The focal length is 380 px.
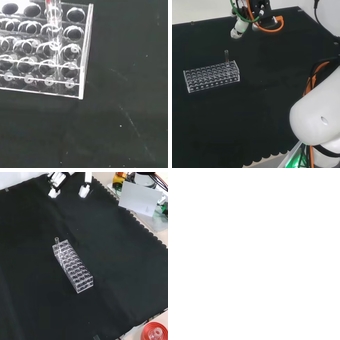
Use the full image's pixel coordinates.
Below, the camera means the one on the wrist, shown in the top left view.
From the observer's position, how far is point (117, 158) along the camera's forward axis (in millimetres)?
400

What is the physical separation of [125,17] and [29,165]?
22.3 centimetres

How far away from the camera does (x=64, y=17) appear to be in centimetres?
40.3

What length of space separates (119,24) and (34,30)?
0.387ft

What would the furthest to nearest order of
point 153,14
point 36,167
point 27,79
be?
point 153,14, point 27,79, point 36,167

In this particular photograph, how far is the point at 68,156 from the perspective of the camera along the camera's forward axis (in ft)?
1.31

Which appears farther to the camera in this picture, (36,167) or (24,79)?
(24,79)

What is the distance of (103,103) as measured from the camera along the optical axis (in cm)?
43.0

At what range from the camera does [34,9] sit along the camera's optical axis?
0.41 meters

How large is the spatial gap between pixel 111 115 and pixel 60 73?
0.07 metres

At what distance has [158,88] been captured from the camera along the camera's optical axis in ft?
1.45

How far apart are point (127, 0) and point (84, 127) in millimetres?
189

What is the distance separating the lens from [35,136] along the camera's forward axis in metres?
0.41

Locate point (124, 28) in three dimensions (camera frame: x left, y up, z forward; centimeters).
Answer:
(-5.2, 7.1, 47.9)

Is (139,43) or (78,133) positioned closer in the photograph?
(78,133)

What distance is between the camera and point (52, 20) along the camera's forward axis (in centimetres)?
39.3

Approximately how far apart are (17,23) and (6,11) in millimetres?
17

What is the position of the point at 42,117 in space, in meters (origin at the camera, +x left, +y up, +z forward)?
(0.046, -0.037, 0.418)

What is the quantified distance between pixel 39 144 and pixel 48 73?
0.08m

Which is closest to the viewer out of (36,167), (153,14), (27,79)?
(36,167)

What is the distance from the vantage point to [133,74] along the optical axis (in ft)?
1.47

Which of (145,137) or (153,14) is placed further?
(153,14)

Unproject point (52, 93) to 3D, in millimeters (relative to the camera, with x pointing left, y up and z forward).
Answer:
(37, -10, 432)
